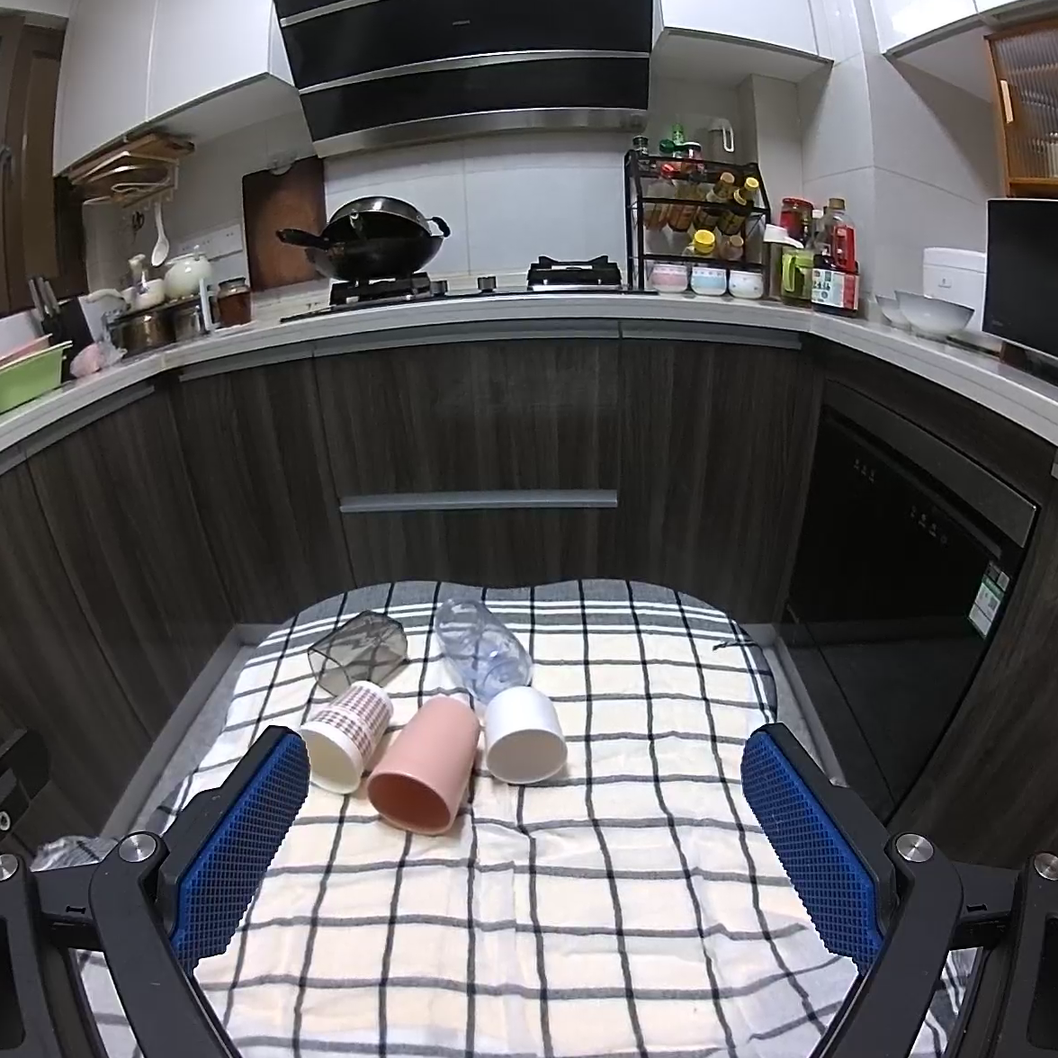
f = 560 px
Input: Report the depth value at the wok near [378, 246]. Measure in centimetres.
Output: 103.4 cm
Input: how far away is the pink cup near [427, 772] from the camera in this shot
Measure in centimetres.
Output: 39.8 cm
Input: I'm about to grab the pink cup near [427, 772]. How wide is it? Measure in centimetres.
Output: 7.3 cm
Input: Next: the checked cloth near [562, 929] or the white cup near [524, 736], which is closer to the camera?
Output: the checked cloth
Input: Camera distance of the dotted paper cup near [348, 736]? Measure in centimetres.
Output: 44.1 cm
